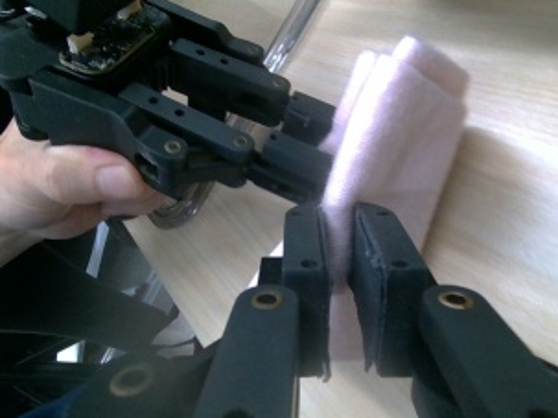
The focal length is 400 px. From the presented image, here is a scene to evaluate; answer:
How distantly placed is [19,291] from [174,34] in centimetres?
36.1

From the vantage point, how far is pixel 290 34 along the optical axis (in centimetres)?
23.3

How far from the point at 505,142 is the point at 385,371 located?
94mm

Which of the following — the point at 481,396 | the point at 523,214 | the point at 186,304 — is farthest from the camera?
the point at 186,304

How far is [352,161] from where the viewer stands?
0.101 m

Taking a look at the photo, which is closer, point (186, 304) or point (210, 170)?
point (210, 170)

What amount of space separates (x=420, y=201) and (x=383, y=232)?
0.046 meters

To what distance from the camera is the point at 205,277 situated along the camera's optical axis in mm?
215

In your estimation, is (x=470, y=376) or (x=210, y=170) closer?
(x=470, y=376)

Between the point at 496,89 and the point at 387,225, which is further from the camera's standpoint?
the point at 496,89

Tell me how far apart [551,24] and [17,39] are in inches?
7.12

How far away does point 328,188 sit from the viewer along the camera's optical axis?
10.4 cm

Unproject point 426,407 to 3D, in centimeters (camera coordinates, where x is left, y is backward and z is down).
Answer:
(-2.5, -6.5, 3.3)

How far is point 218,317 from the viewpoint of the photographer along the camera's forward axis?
197mm

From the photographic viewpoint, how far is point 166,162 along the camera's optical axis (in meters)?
0.127

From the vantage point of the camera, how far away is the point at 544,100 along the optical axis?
0.412 feet

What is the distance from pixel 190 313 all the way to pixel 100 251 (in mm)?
1377

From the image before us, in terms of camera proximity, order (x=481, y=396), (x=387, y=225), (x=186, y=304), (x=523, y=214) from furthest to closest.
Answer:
(x=186, y=304), (x=523, y=214), (x=387, y=225), (x=481, y=396)

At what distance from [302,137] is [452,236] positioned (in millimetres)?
67

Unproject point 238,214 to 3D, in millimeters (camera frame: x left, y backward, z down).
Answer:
(21, -213, 3)

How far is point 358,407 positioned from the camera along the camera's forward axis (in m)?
0.135

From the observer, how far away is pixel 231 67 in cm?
16.1

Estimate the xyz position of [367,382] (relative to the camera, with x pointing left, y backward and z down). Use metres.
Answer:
(-0.031, -0.136, 0.060)
